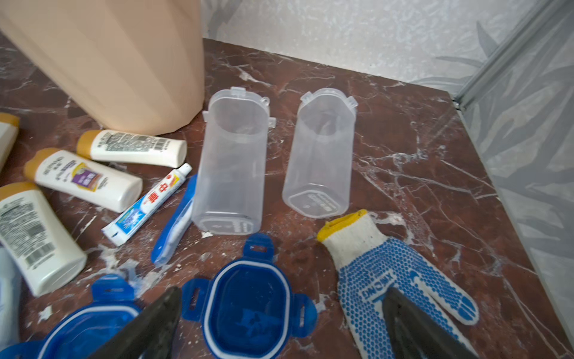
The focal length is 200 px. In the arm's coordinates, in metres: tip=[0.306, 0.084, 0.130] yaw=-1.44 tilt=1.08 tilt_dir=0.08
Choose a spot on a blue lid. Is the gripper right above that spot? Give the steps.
Blue lid: at (248, 310)
Going straight down, the gripper lands at: (269, 315)
Gap right in the image ≈ -0.020 m
Gap up in the image ≈ 0.004 m
Image right, in the arm's axes = (cos(yaw), sin(yaw)) = (cos(-1.44), sin(-1.44)) = (0.130, -0.991)
Image up, in the arm's axes = (-sin(yaw), cos(yaw)) = (0.991, 0.130)
Move = gap right × image right + gap up × image up = -0.020 × (0.130, -0.991) + 0.004 × (0.991, 0.130) = (0.001, 0.020) m
New position = tip + move = (0.306, 0.084) + (0.001, 0.020) = (0.307, 0.104) m
Length of the move = √(0.001² + 0.020²) = 0.02002 m
Lined up (within 0.02 m)? 0.02002 ≥ 0.02, so no
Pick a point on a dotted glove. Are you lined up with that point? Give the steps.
Dotted glove: at (388, 270)
Going straight down, the gripper lands at: (269, 315)
Gap right in the image ≈ 0.133 m
Gap up in the image ≈ 0.042 m
Image right, in the arm's axes = (cos(yaw), sin(yaw)) = (cos(-1.44), sin(-1.44)) = (0.130, -0.991)
Image up, in the arm's axes = (-sin(yaw), cos(yaw)) = (0.991, 0.130)
Move = gap right × image right + gap up × image up = 0.133 × (0.130, -0.991) + 0.042 × (0.991, 0.130) = (0.059, -0.126) m
New position = tip + move = (0.306, 0.084) + (0.059, -0.126) = (0.365, -0.042) m
Length of the move = √(0.059² + (-0.126)²) = 0.139 m
Lined up (within 0.02 m)? 0.139 ≥ 0.02, so no
